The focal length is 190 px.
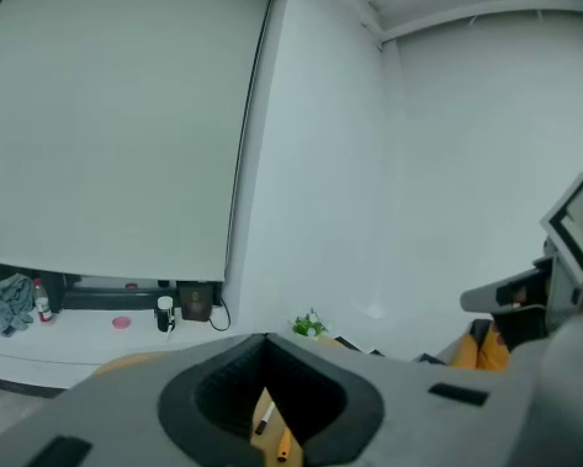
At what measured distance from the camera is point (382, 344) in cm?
126.0

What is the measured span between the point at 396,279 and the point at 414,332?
39.6 centimetres

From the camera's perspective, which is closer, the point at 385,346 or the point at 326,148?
the point at 326,148

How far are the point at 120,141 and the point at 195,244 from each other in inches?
22.21

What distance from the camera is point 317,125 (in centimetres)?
91.9

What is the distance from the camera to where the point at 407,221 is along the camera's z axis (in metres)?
1.243

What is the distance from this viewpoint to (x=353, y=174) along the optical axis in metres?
1.156

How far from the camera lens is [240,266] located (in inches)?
31.60

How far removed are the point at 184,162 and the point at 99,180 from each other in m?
0.374

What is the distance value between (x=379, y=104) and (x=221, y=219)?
1.485m

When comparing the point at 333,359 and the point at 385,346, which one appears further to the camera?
the point at 385,346

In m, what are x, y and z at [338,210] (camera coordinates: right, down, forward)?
(0.281, -0.140, 1.114)

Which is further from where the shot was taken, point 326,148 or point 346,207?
point 346,207

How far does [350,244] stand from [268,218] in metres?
0.677

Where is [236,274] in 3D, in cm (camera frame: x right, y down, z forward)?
(-25.9, 19.3, 83.7)

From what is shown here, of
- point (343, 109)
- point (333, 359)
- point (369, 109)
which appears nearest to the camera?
point (333, 359)

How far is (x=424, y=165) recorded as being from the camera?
3.818ft

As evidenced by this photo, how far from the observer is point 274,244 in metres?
0.871

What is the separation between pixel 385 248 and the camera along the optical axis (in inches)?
52.75

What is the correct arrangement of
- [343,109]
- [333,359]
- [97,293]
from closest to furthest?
[333,359]
[97,293]
[343,109]

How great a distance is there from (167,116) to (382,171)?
4.719ft

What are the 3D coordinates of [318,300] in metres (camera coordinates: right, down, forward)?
(0.179, 0.422, 1.152)

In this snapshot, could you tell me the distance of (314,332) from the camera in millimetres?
671
